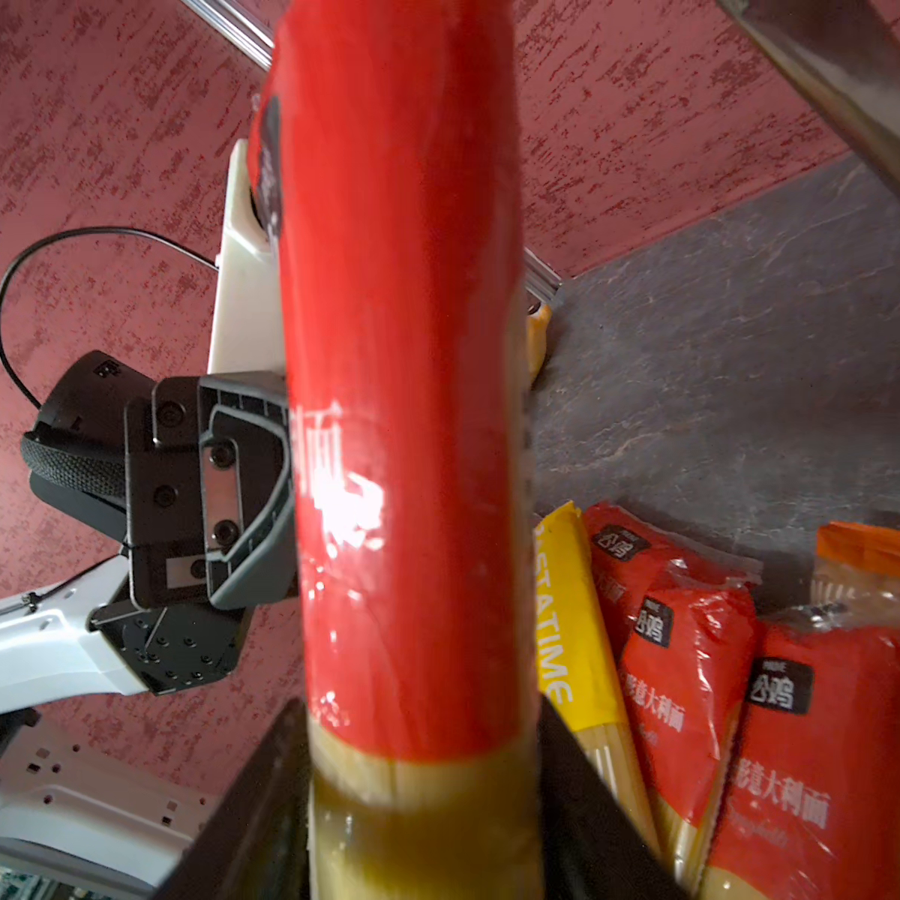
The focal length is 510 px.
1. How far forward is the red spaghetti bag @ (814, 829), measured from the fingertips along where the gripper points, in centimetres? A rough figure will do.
4 centimetres
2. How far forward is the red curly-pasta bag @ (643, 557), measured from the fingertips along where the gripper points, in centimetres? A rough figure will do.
21 centimetres
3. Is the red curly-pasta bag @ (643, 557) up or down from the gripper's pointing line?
Down
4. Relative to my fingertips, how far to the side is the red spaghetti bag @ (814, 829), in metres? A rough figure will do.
0.15 metres right
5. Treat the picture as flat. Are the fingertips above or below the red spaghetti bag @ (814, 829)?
Above
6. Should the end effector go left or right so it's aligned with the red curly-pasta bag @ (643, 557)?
Right
